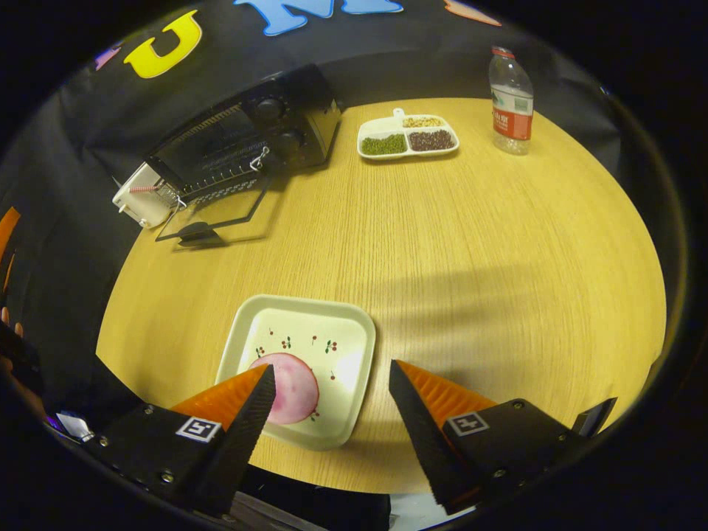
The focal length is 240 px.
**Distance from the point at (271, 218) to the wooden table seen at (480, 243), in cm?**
26.5

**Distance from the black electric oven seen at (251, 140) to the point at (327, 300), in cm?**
41.3

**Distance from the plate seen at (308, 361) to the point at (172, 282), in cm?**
29.1

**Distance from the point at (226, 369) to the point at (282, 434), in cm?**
8.8

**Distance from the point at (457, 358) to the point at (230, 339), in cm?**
20.6

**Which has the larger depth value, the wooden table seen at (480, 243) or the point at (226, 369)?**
wooden table seen at (480, 243)

